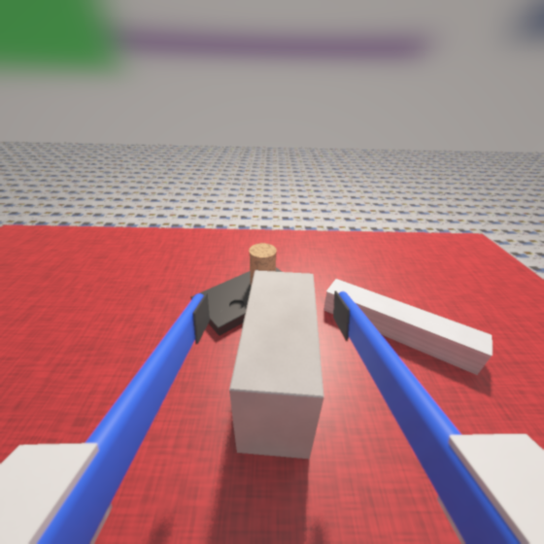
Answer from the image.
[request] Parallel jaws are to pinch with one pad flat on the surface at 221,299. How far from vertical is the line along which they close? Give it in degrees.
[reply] 0 deg.
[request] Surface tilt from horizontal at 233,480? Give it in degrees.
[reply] 0 deg.
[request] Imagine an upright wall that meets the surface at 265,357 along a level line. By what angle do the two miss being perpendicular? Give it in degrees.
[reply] 0 deg.
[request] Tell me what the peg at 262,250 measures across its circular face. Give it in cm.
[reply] 2.7 cm.
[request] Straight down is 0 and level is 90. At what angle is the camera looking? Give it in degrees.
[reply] 55 deg.
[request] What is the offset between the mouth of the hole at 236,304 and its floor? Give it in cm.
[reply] 0.4 cm.
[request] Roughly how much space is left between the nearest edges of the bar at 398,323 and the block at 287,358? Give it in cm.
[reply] 4.0 cm.
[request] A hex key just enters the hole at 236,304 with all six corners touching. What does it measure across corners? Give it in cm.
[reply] 1.5 cm.
